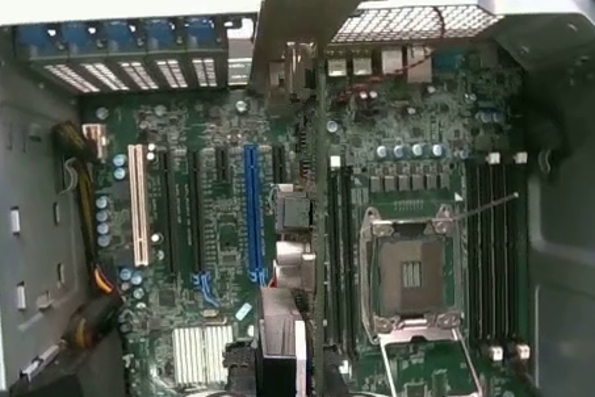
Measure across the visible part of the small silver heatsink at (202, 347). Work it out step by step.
Physical size ~ 4.9 cm
Opposite edges: (202, 321), (202, 387)
Size in pixels = 387 - 321 = 66 px
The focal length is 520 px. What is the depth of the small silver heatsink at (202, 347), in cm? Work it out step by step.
Depth = focal length * physical size / size in pixels = 520 * 4.9 / 66 = 38.6 cm
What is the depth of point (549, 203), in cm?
36.8
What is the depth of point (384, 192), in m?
0.382
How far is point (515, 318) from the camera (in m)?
0.389
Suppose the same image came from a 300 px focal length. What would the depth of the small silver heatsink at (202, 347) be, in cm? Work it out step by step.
Depth = focal length * physical size / size in pixels = 300 * 4.9 / 66 = 22.3 cm
